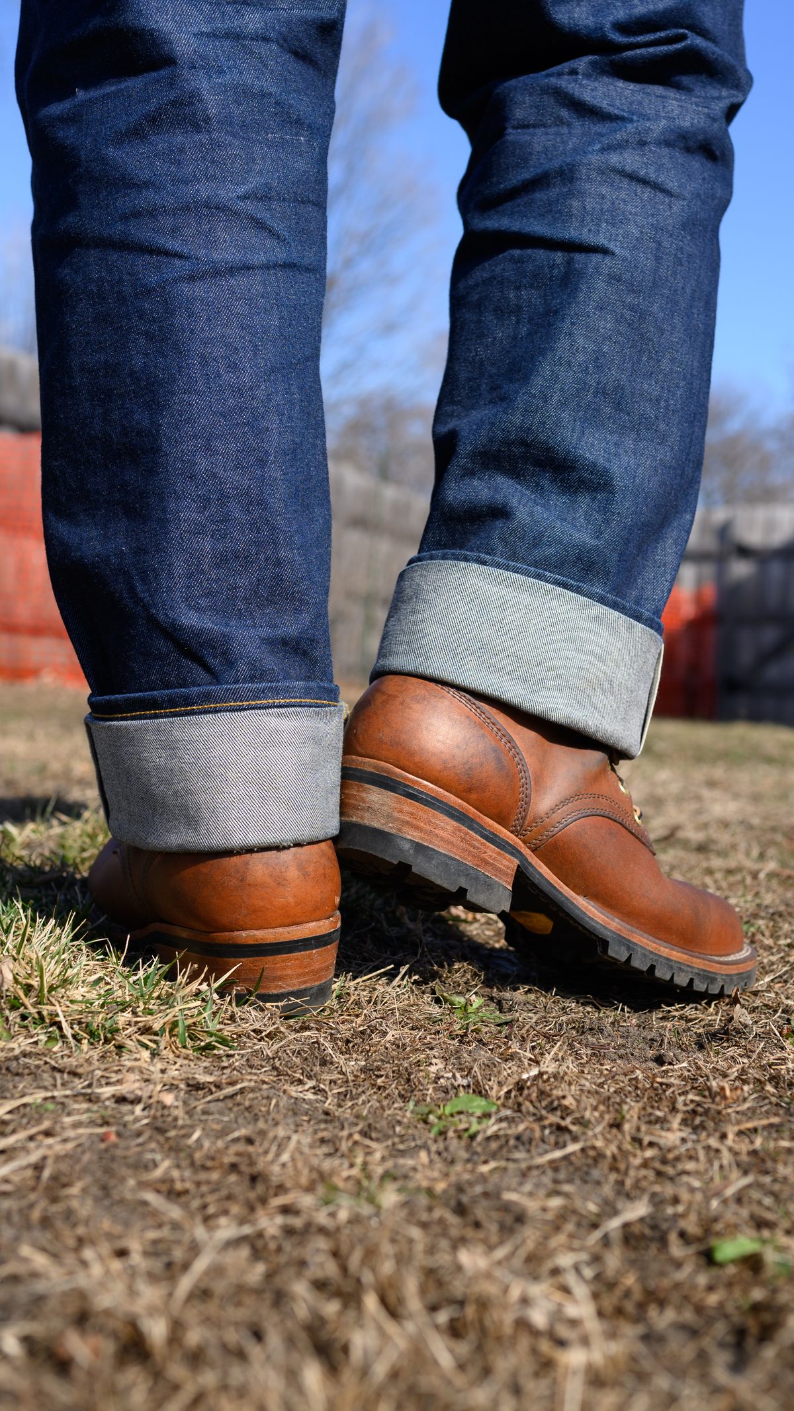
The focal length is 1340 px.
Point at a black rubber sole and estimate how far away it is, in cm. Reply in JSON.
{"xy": [523, 899], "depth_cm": 93.1}
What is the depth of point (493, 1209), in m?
0.686
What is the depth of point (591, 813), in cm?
94.2
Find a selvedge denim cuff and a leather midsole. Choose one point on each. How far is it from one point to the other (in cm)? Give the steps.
Selvedge denim cuff: pixel (525, 646), depth ≈ 90.3 cm
Leather midsole: pixel (488, 850), depth ≈ 89.4 cm
Offset in the image plane ≈ 13.8 cm
Depth offset = 90.3 - 89.4 = 0.9 cm
Straight-line distance = sqrt(offset in the image plane^2 + depth offset^2) = sqrt(13.8^2 + 0.9^2) = 13.8 cm
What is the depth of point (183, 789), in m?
0.843
